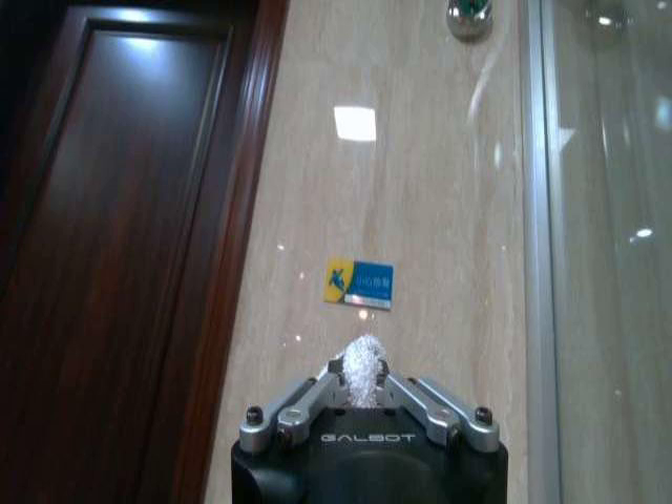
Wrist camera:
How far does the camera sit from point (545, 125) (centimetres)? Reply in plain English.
Depth: 58.7 centimeters.
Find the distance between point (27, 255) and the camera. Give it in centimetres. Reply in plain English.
Depth: 71.3 centimeters.
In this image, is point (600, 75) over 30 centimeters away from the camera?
yes
